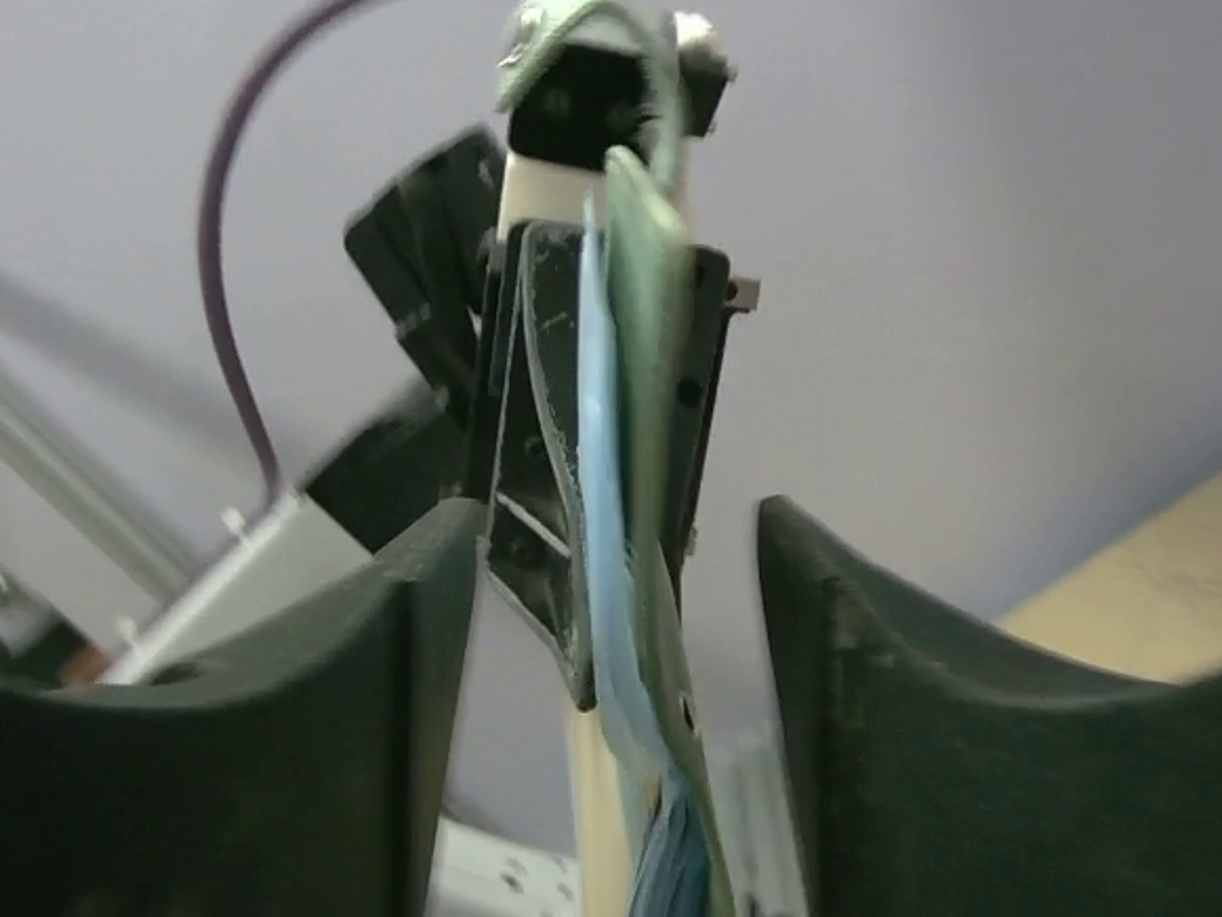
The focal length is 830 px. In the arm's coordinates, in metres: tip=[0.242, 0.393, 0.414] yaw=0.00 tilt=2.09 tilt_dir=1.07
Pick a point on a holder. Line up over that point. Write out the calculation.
Holder: at (640, 539)
Going straight down, the gripper lands at: (622, 519)
Gap right in the image ≈ 0.001 m
Gap up in the image ≈ -0.004 m
Image right, in the arm's axes = (cos(yaw), sin(yaw)) = (cos(0.00), sin(0.00)) = (1.000, 0.000)
Image up, in the arm's axes = (-sin(yaw), cos(yaw)) = (0.000, 1.000)
Move = gap right * image right + gap up * image up = 0.001 * (1.000, 0.000) + (-0.004) * (0.000, 1.000) = (0.001, -0.004) m
Target = tip + move = (0.242, 0.393) + (0.001, -0.004) = (0.243, 0.389) m
Length of the move = sqrt(0.001^2 + (-0.004)^2) = 0.004 m
Lined up to begin with (within 0.02 m)? 0.004 < 0.02, so yes
